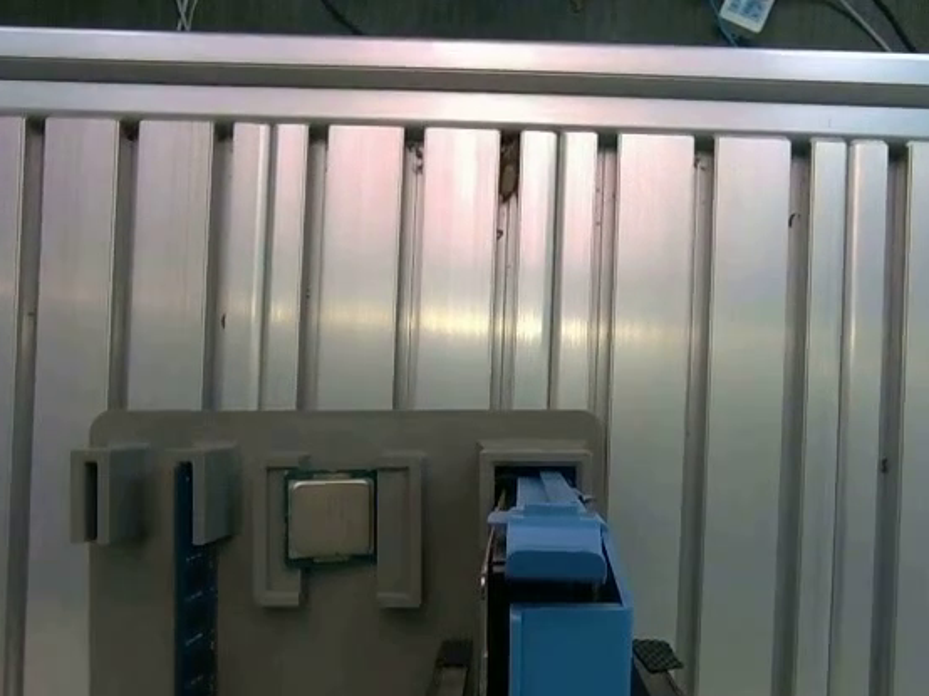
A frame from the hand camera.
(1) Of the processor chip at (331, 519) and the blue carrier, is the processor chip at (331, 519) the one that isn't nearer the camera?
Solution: yes
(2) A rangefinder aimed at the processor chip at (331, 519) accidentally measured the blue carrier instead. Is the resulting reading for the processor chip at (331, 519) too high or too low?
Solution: too low
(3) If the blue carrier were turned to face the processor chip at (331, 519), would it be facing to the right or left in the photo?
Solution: left
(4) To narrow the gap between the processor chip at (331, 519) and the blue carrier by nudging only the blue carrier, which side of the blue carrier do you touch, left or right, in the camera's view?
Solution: right
